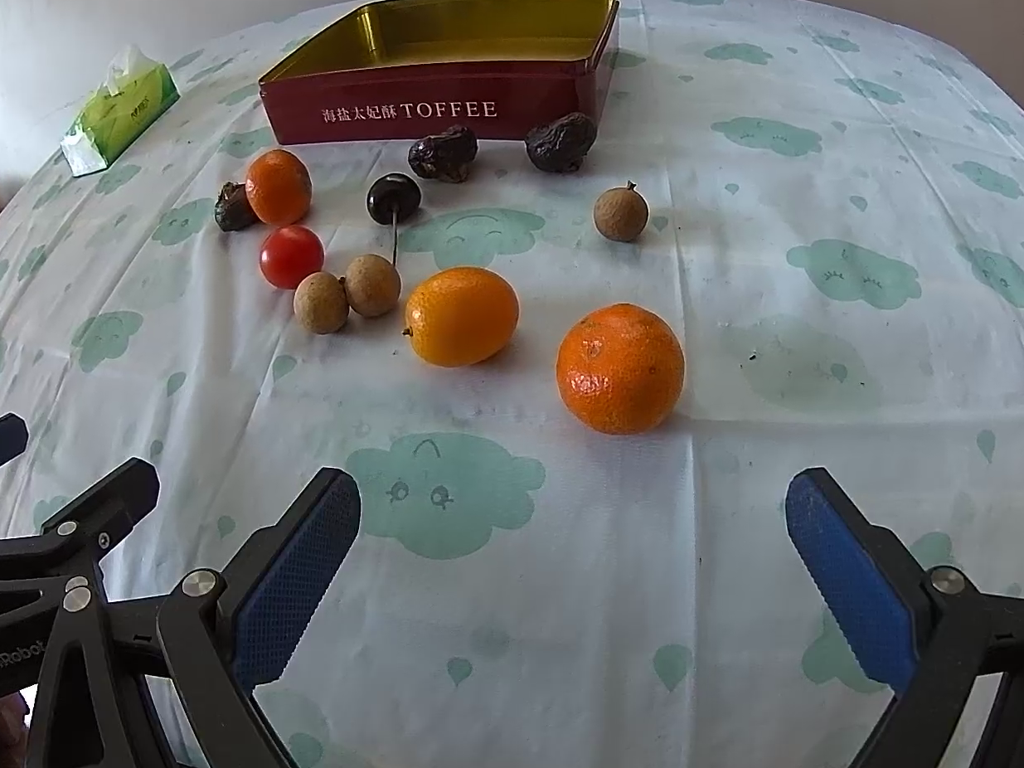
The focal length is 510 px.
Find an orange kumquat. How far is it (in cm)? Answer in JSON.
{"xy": [463, 316], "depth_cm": 16.9}
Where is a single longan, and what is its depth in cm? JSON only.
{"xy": [620, 212], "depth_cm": 21.5}
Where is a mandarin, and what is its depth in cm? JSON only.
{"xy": [620, 368], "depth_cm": 14.8}
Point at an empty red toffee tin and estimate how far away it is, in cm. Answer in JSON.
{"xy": [444, 115], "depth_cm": 27.9}
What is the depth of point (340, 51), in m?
0.36
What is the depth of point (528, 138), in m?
0.26
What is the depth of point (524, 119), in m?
0.28
